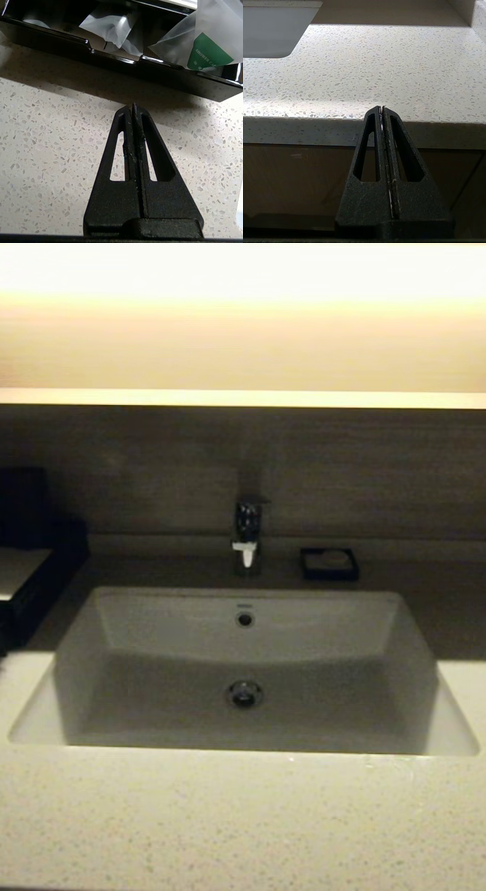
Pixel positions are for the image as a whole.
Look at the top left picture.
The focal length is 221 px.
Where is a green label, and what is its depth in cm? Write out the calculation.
Position in the image: (213, 44)
Opposite edges: (196, 70), (218, 45)
Size in pixels = √((218 - 196)² + (70 - 45)²) = 33 px
Physical size ≈ 2.2 cm
Depth = focal length · physical size / size in pixels = 221 · 2.2 / 33 = 14.7 cm
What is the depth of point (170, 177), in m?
0.09
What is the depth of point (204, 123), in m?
0.23
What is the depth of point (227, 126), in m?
0.23
